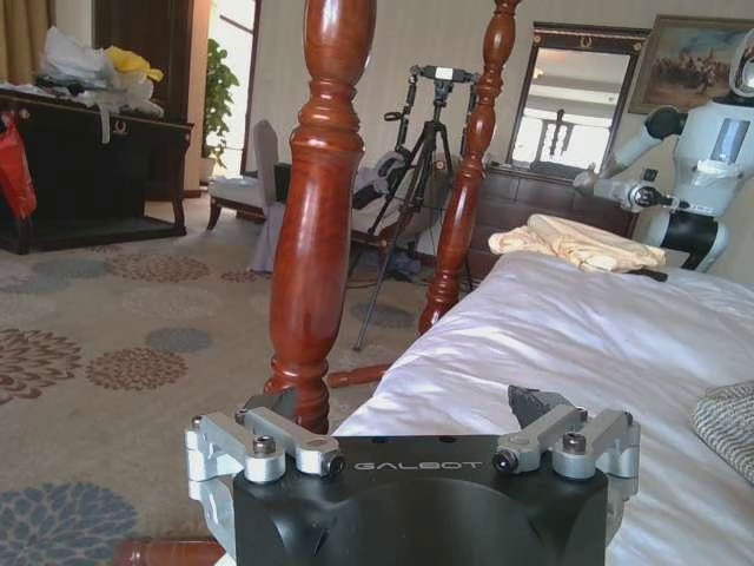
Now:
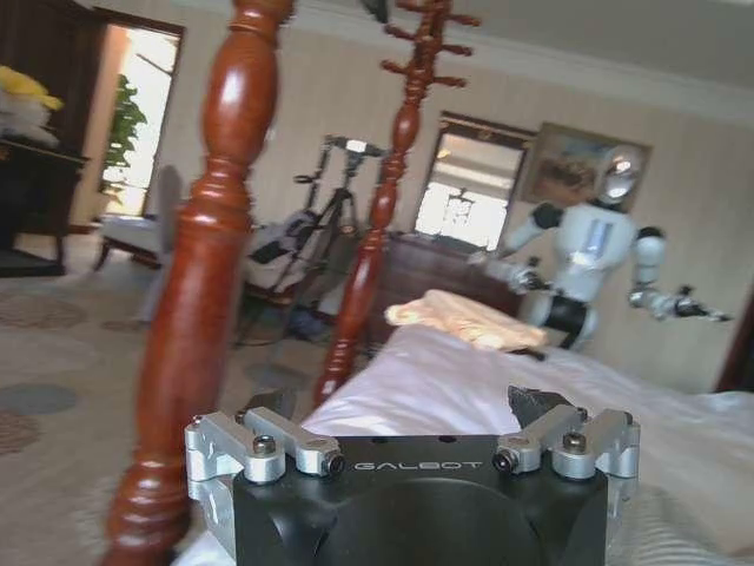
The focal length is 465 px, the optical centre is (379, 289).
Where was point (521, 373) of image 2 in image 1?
[640, 292]
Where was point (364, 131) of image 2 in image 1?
[450, 59]
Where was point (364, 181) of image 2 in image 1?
[455, 109]
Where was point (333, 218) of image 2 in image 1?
[426, 154]
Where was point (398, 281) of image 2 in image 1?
[496, 214]
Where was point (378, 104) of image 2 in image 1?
[464, 26]
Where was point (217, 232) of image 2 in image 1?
[329, 154]
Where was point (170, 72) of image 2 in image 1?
[252, 30]
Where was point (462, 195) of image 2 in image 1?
[560, 118]
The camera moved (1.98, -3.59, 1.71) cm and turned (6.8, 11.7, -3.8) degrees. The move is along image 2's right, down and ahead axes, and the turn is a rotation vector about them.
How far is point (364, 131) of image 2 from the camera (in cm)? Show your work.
In image 1: (450, 59)
Lens distortion: small
With the camera's turn undone = (450, 59) rotated by (-6.8, -11.7, 3.8) degrees = (366, 128)
Parallax in y = 128 - 131 = -3 px, too small to triangulate
Depth by eye ~ 376.5 cm
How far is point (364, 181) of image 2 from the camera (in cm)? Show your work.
In image 1: (455, 109)
Lens distortion: small
With the camera's turn undone = (455, 109) rotated by (-6.8, -11.7, 3.8) degrees = (368, 174)
Parallax in y = 174 - 181 = -7 px, too small to triangulate
Depth by eye ~ 374.8 cm
